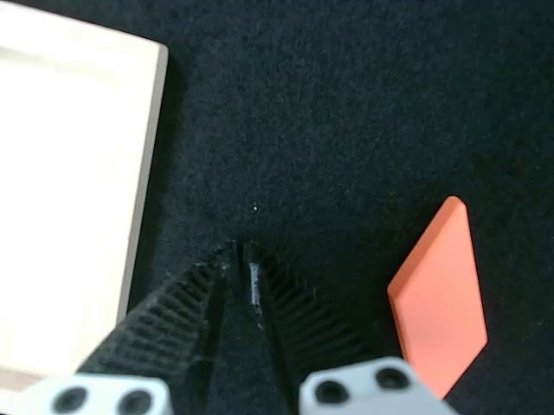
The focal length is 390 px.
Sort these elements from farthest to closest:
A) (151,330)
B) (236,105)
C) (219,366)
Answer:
(219,366)
(236,105)
(151,330)

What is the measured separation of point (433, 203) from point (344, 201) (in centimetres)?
2.6

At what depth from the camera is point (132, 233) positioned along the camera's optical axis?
0.118m

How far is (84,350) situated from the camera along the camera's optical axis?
12.9cm

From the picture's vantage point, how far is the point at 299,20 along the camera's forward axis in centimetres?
10.5

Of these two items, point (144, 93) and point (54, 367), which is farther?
point (54, 367)

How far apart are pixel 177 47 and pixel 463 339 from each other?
0.117 metres

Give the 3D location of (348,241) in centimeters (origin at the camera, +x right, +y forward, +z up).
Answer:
(2.3, 11.9, -1.2)

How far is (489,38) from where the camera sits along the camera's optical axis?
0.106m

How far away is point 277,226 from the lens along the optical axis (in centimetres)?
11.8

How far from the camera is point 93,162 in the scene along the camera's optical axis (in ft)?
0.373

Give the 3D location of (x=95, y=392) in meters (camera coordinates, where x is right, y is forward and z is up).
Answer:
(-0.032, 0.073, -0.035)

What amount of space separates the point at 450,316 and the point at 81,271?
112mm

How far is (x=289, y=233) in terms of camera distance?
0.390 ft

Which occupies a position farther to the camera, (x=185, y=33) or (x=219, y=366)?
(x=219, y=366)

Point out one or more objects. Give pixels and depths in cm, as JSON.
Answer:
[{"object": "orange parallelogram", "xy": [441, 298], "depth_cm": 11.3}]

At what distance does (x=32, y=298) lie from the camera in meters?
0.125
